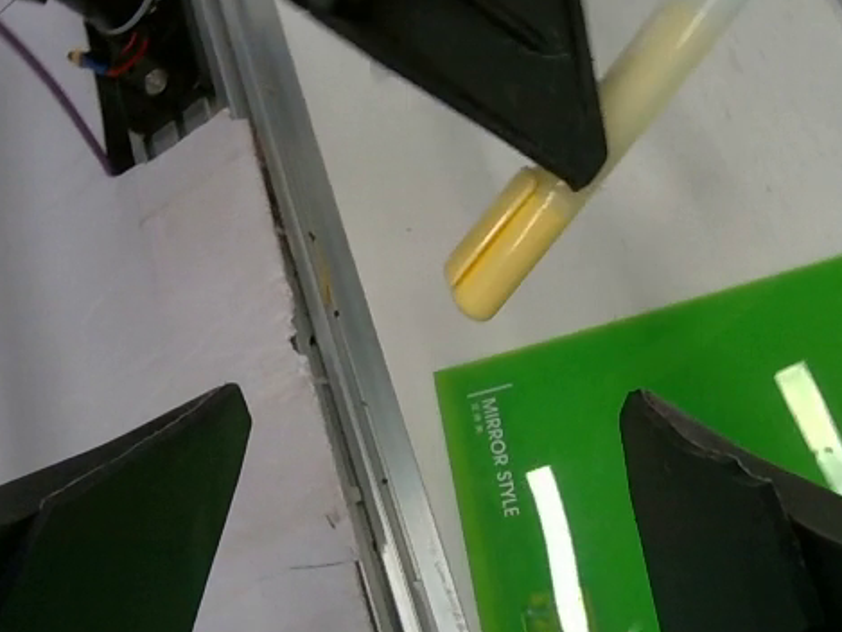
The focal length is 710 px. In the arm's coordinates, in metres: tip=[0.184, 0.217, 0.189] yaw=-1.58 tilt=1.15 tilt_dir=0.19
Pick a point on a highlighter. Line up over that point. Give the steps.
Highlighter: pixel (508, 241)
Spot straight below the gripper: (614, 443)
Offset right in the picture ≈ 0.001 m
Offset up in the picture ≈ 0.049 m
Picture right, in the arm's axes = (cos(yaw), sin(yaw)) = (cos(-1.58), sin(-1.58)) = (-0.009, -1.000)
Picture up, in the arm's axes = (-sin(yaw), cos(yaw)) = (1.000, -0.009)
Move = offset right * picture right + offset up * picture up = 0.001 * (-0.009, -1.000) + 0.049 * (1.000, -0.009) = (0.049, -0.001) m
New position = tip + move = (0.184, 0.217) + (0.049, -0.001) = (0.233, 0.216) m
Length of the move = sqrt(0.049^2 + (-0.001)^2) = 0.049 m
Lined up to begin with (within 0.02 m)? 0.049 >= 0.02, so no
